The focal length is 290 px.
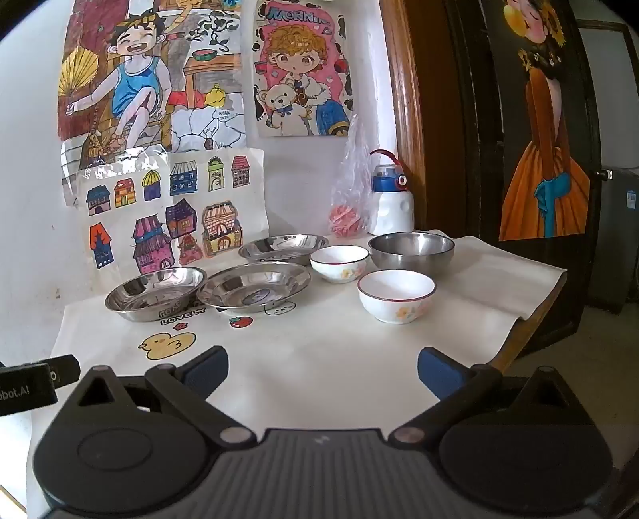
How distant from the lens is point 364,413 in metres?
0.203

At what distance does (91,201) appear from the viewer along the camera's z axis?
402 millimetres

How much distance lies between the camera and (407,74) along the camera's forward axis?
1.909 feet

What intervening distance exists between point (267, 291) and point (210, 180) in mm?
274

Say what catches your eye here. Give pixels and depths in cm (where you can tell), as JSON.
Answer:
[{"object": "steel bowl", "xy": [411, 250]}, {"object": "clear plastic bag", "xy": [352, 192]}, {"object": "white bottle", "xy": [389, 200], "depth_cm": 62.2}, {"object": "white tablecloth", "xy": [360, 359], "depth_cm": 26.5}]

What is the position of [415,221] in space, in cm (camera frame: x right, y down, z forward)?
(23.6, -14.2, 72.3)

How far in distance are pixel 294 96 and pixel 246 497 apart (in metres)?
0.702

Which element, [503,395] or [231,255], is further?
[231,255]

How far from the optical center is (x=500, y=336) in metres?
0.259

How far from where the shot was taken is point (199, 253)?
1.816ft

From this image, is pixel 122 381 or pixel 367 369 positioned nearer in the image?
pixel 122 381

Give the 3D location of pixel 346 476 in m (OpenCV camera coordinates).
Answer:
(0.004, 0.035, 0.044)

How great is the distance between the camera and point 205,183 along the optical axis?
1.732 ft

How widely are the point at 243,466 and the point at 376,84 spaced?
33.83 inches

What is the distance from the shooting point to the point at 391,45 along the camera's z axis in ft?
1.897

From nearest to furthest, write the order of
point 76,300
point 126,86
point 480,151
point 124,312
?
point 124,312 < point 126,86 < point 76,300 < point 480,151

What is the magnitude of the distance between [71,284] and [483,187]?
3.553ft

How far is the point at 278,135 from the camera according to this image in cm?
58.5
